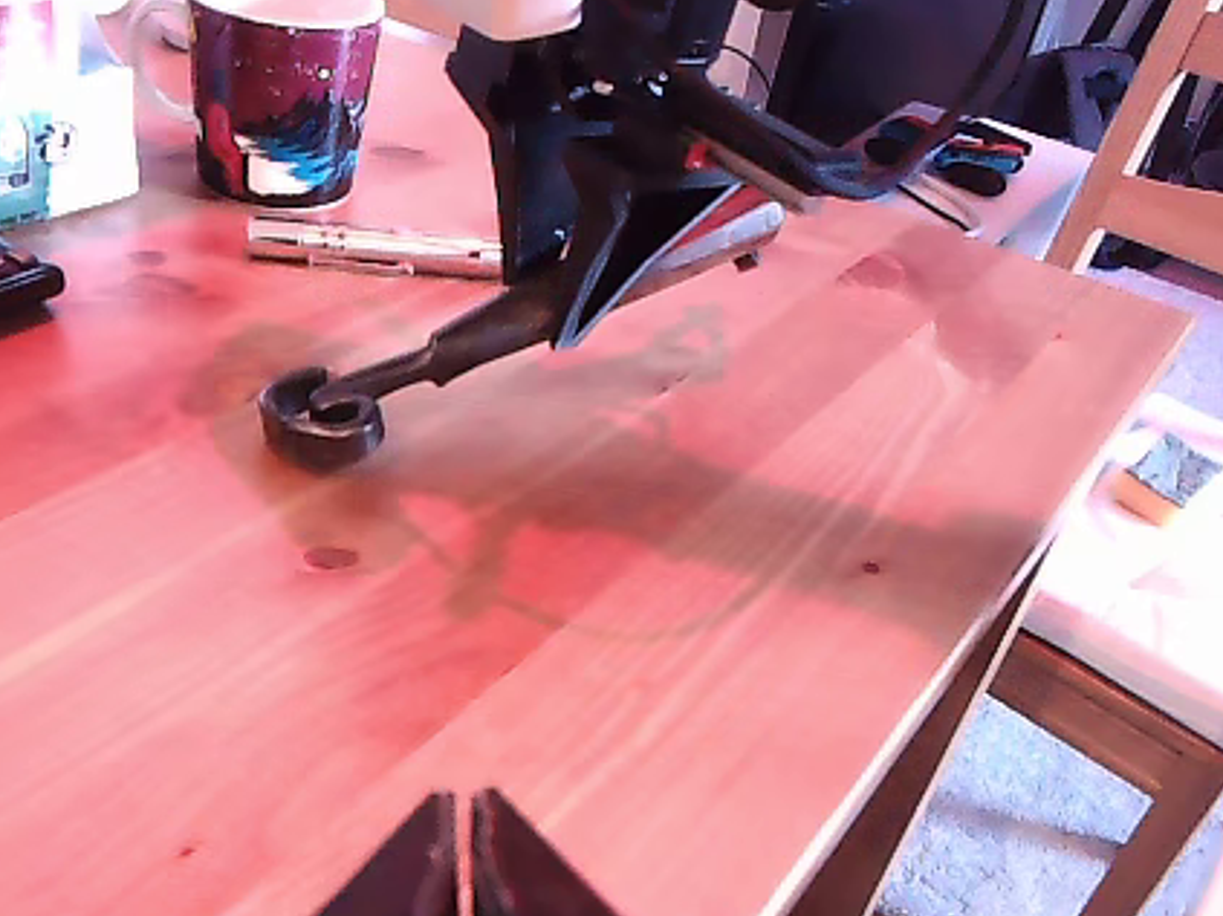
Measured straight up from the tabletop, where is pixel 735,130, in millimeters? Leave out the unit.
118

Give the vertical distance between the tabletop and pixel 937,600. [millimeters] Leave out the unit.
0

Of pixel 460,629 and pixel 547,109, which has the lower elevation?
pixel 460,629

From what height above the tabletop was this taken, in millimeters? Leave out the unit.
225

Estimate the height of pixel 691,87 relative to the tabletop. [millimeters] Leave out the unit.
124

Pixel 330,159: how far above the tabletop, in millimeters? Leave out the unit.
23

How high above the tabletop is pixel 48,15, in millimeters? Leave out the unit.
81

